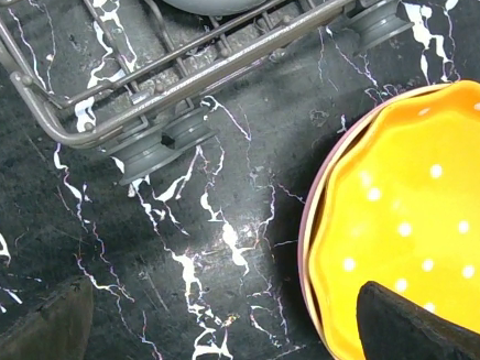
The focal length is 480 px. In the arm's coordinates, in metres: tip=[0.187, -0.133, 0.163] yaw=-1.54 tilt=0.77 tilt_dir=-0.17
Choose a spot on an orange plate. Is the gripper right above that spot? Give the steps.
Orange plate: at (456, 217)
Where the gripper would land: (178, 230)
Error right in the image ~ 0.170 m
Error up in the image ~ 0.010 m
Image right, in the arm's axes = (cos(yaw), sin(yaw)) = (cos(-1.54), sin(-1.54)) = (0.031, -1.000)
Image up, in the arm's axes = (-sin(yaw), cos(yaw)) = (1.000, 0.031)
Move = error right * image right + error up * image up = 0.170 * (0.031, -1.000) + 0.010 * (1.000, 0.031) = (0.015, -0.170) m
Goal = tip + move = (0.187, -0.133) + (0.015, -0.170) = (0.202, -0.303) m
Length of the move = sqrt(0.015**2 + (-0.170)**2) = 0.171 m
Lined up (within 0.02 m)? 0.171 >= 0.02, so no
